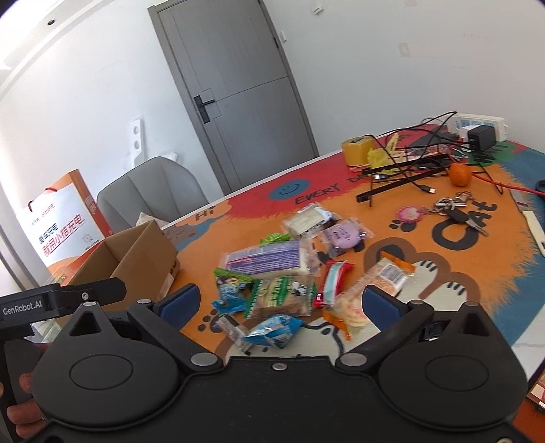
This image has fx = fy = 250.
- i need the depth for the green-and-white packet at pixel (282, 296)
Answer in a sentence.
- The green-and-white packet at pixel (282, 296) sits about 26.2 cm away.
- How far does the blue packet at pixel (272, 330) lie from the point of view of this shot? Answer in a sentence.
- The camera is 21.7 cm from the blue packet at pixel (272, 330).
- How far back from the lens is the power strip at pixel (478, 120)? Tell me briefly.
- About 40.5 cm.
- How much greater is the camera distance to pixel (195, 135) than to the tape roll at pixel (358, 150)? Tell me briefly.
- Looks like 130.3 cm.
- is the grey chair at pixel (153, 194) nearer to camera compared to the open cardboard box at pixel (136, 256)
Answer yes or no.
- No
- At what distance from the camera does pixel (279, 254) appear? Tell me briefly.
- Somewhere near 31.7 cm.
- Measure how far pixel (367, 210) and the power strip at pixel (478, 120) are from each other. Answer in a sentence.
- The distance is about 37.2 cm.
